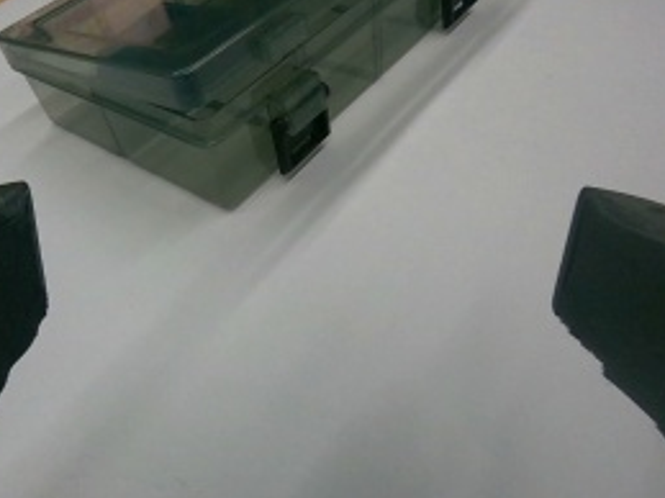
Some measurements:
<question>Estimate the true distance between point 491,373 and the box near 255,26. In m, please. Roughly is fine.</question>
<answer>0.12</answer>
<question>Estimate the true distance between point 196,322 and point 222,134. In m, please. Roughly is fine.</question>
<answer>0.06</answer>
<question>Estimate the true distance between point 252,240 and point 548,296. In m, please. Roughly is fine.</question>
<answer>0.09</answer>
